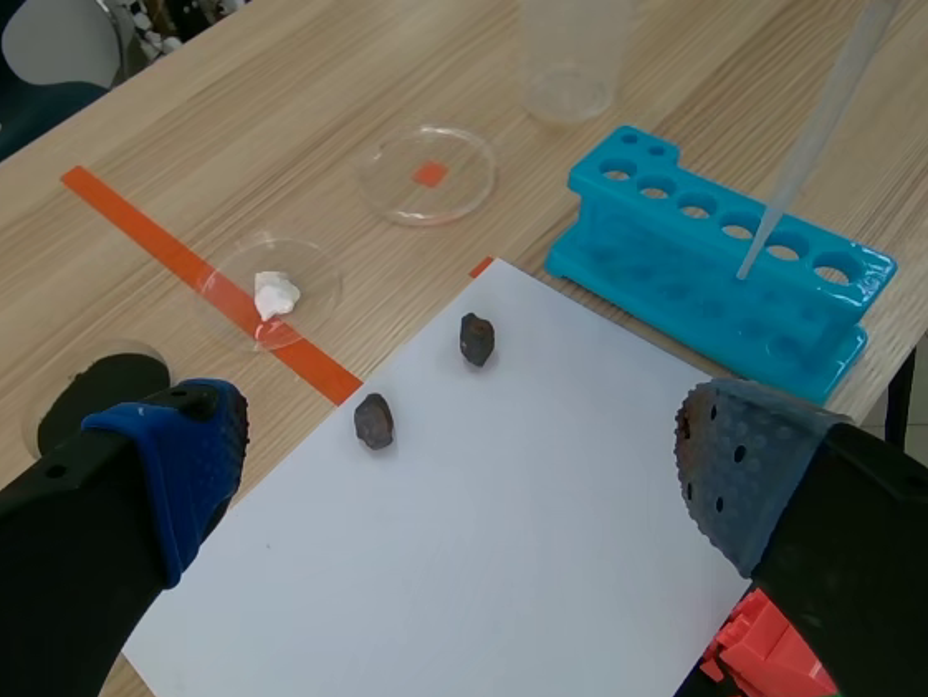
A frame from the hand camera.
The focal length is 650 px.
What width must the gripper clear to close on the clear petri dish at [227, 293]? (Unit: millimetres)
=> 87
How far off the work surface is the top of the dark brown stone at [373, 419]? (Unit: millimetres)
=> 21
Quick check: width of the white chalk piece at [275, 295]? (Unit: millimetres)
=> 27
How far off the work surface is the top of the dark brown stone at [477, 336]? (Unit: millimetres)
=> 23
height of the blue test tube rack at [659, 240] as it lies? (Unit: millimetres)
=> 65
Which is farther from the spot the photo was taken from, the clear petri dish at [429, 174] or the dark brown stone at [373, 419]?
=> clear petri dish
